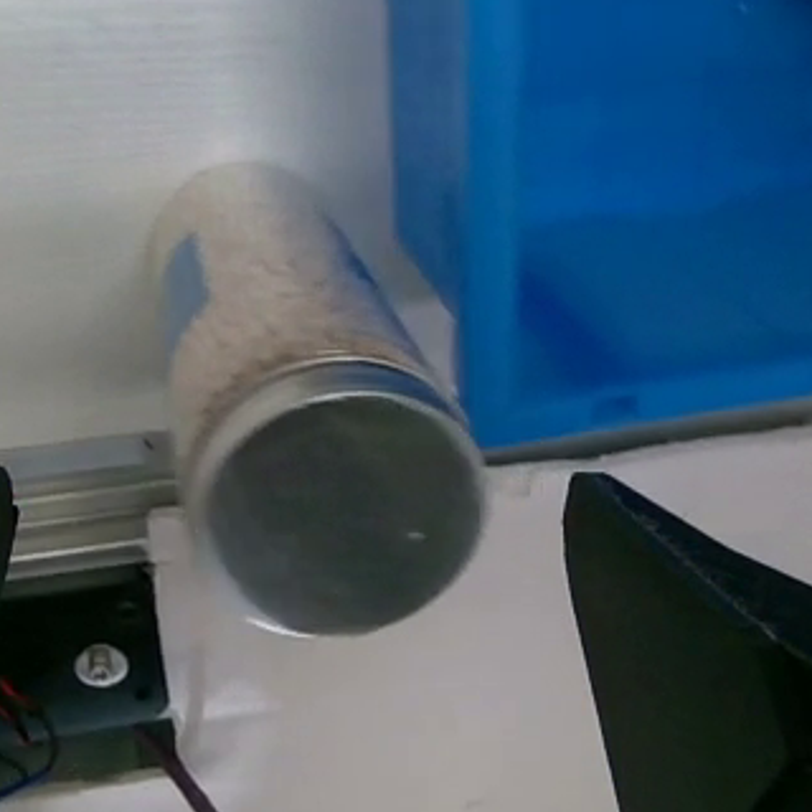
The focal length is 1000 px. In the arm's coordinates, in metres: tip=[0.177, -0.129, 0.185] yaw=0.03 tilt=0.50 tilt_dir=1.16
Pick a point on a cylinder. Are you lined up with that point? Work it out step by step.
Cylinder: at (323, 447)
Spot straight below the gripper: (235, 362)
Offset right in the image: about 0.013 m
Offset up in the image: about -0.009 m
Image right, in the arm's axes = (cos(yaw), sin(yaw)) = (cos(0.03), sin(0.03)) = (1.000, 0.030)
Image up, in the arm's axes = (-sin(yaw), cos(yaw)) = (-0.030, 1.000)
Move = offset right * image right + offset up * image up = 0.013 * (1.000, 0.030) + (-0.009) * (-0.030, 1.000) = (0.013, -0.009) m
New position = tip + move = (0.177, -0.129) + (0.013, -0.009) = (0.190, -0.138) m
Distance to move = sqrt(0.013^2 + (-0.009)^2) = 0.016 m
Lined up (within 0.02 m)? 0.016 < 0.02, so yes
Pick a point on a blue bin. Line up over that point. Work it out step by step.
Blue bin: at (696, 186)
Spot straight below the gripper: (235, 362)
Offset right in the image: about 0.172 m
Offset up in the image: about -0.004 m
Image right, in the arm's axes = (cos(yaw), sin(yaw)) = (cos(0.03), sin(0.03)) = (1.000, 0.030)
Image up, in the arm's axes = (-sin(yaw), cos(yaw)) = (-0.030, 1.000)
Move = offset right * image right + offset up * image up = 0.172 * (1.000, 0.030) + (-0.004) * (-0.030, 1.000) = (0.172, 0.001) m
New position = tip + move = (0.177, -0.129) + (0.172, 0.001) = (0.349, -0.128) m
Distance to move = sqrt(0.172^2 + 0.001^2) = 0.172 m
Already lined up (within 0.02 m)? 0.172 >= 0.02, so no
